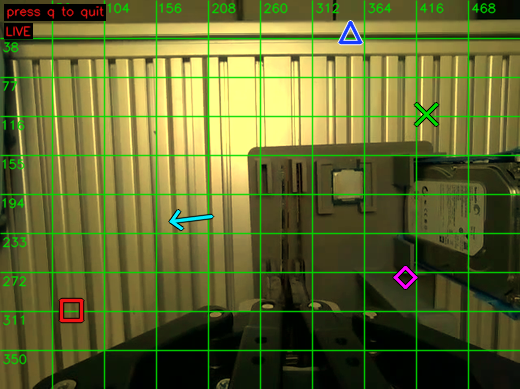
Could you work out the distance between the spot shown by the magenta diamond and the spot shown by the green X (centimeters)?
18.6cm.
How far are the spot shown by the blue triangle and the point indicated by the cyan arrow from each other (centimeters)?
28.5cm.
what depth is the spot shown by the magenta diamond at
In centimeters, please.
36.2cm.
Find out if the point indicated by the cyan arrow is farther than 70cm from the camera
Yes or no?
No.
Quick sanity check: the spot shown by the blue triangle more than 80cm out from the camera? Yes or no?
No.
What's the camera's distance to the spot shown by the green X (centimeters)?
35.6cm.
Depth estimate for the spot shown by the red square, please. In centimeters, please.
36.2cm.
